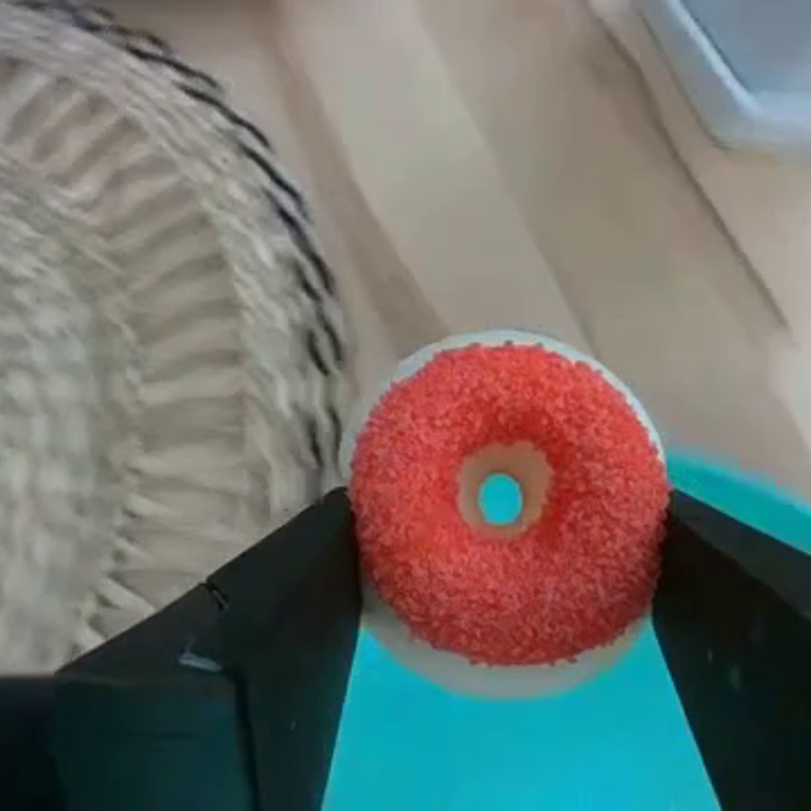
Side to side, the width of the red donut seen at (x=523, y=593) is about 0.041 metres.
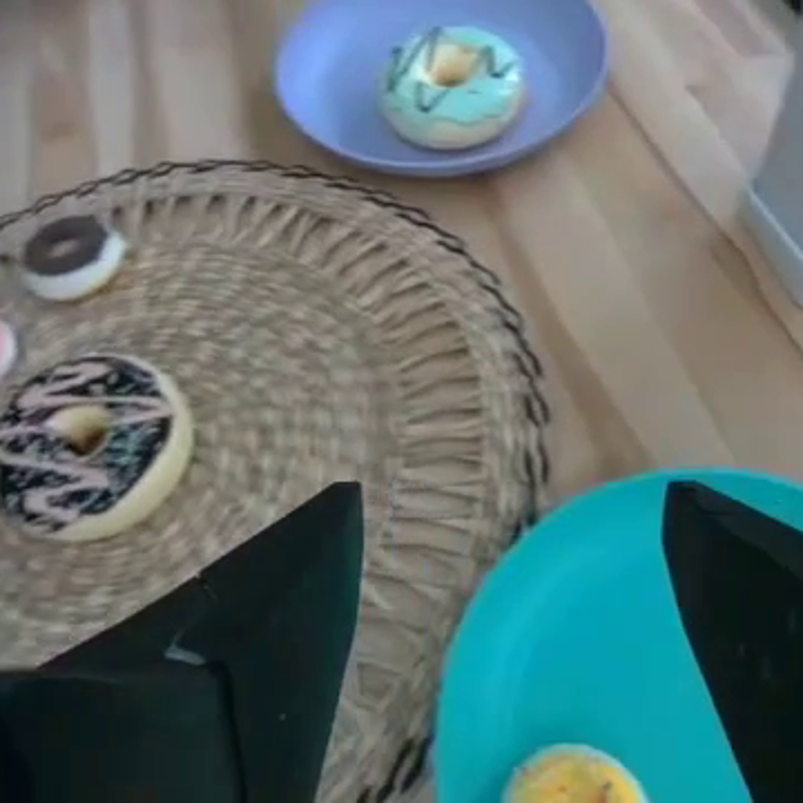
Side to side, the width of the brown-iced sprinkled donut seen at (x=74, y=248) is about 0.049 metres.
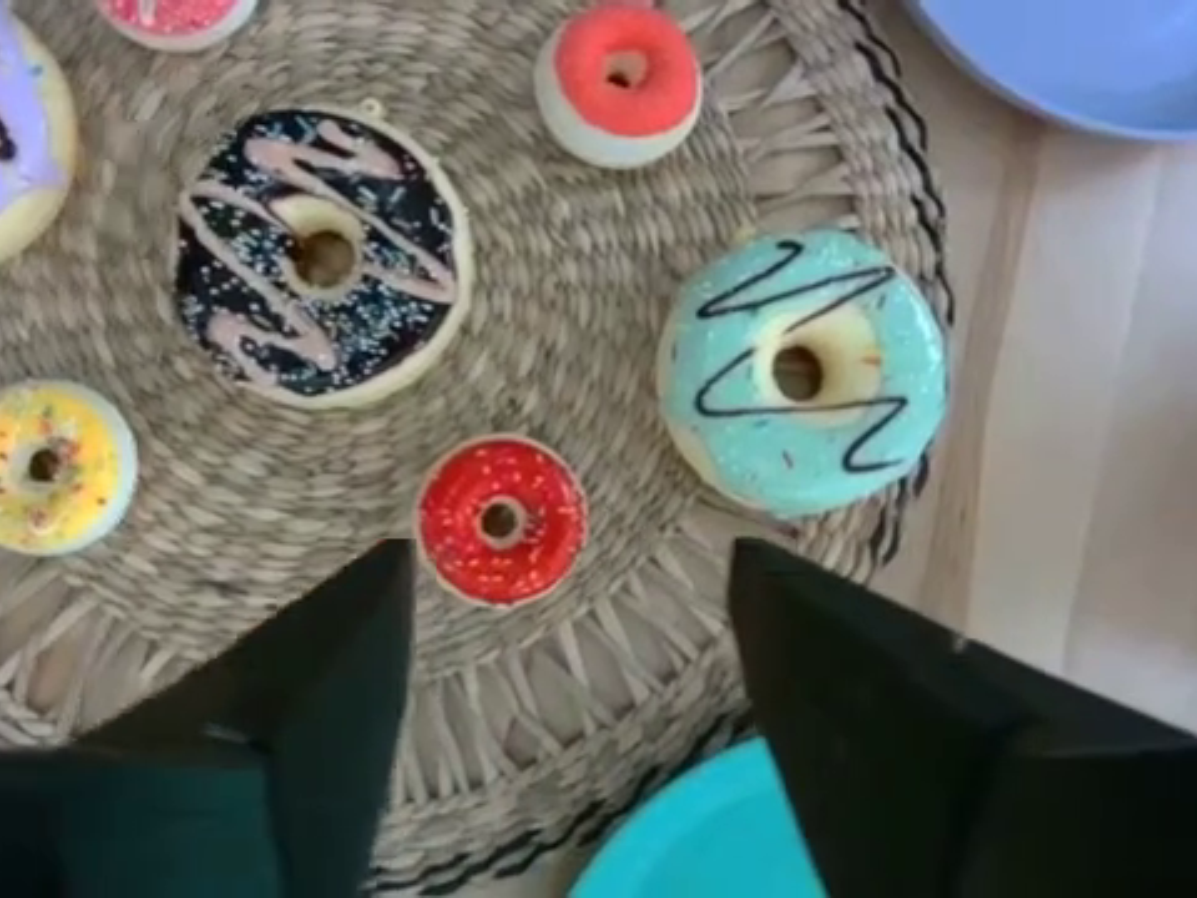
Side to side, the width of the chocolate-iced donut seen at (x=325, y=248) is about 0.077 metres.
